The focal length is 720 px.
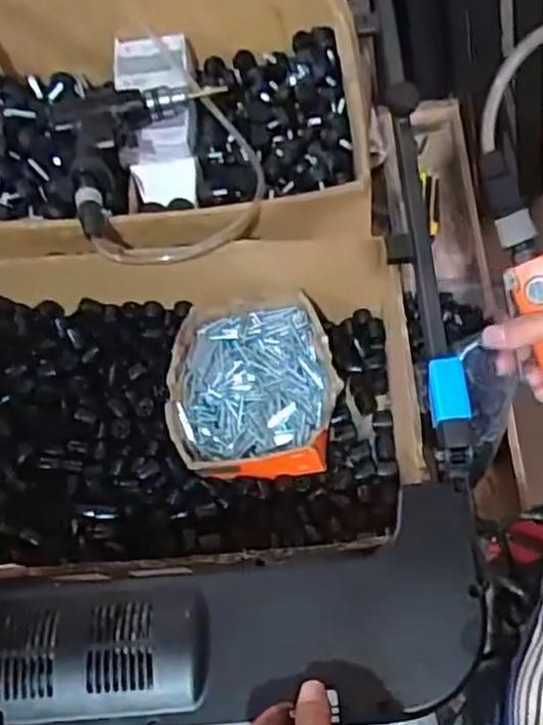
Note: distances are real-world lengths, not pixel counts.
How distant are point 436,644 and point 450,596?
0.118 ft

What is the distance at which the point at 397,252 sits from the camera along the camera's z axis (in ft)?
2.231

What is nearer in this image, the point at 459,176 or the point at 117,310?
the point at 117,310

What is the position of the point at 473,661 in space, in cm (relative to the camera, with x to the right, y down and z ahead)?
(14.2, 21.1, 48.0)

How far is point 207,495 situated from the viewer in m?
0.715

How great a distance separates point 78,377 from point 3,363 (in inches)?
3.05

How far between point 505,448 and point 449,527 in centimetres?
41.4

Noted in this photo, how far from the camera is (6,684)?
506 millimetres

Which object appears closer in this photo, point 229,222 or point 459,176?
point 229,222

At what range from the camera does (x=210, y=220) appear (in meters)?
0.769

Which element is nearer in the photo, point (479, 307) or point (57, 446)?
point (57, 446)

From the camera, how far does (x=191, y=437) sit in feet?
2.510

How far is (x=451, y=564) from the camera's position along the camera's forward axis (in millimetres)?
512

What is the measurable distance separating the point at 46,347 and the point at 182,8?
484mm

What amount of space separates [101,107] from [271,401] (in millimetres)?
402

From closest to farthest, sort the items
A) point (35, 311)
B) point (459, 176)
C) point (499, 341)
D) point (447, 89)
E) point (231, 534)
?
point (499, 341)
point (231, 534)
point (35, 311)
point (459, 176)
point (447, 89)

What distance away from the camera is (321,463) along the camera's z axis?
2.369ft

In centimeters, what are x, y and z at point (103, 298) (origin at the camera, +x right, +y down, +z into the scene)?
(-18.0, -6.7, 80.4)

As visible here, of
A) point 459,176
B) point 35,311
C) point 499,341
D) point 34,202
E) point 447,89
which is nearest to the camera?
point 499,341

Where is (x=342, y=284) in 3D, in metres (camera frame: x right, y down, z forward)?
(0.077, -0.082, 0.782)

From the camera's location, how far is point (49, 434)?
761mm

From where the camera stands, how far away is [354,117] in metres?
0.862

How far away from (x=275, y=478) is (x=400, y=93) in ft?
1.303
